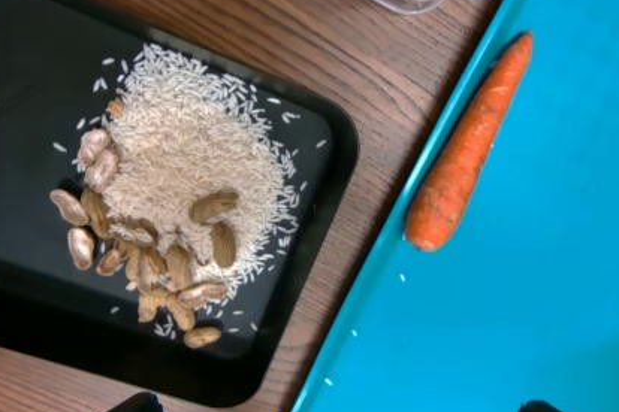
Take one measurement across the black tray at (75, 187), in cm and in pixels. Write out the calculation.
Physical size ≈ 18.7 cm
Endpoints: (28, 353), (125, 15)
Apparent size = √((125 - 28)² + (353 - 15)²) = 352 px
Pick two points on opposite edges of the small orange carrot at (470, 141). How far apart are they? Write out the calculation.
Physical size ≈ 12.9 cm
Endpoints: (417, 248), (525, 33)
Apparent size = √((525 - 417)² + (248 - 33)²) = 241 px
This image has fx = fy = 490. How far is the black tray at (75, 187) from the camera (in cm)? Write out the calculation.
Distance = focal length · physical size / apparent size = 490 · 18.7 / 352 = 26.0 cm
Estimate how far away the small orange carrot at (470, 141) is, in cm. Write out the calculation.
Distance = focal length · physical size / apparent size = 490 · 12.9 / 241 = 26.2 cm
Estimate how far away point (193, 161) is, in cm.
26.8
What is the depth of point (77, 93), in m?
0.255
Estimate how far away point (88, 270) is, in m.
0.286
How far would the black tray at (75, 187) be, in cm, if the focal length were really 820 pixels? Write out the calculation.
Distance = focal length · physical size / apparent size = 820 · 18.7 / 352 = 43.6 cm
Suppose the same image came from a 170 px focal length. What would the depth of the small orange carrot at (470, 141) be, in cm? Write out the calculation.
Distance = focal length · physical size / apparent size = 170 · 12.9 / 241 = 9.1 cm
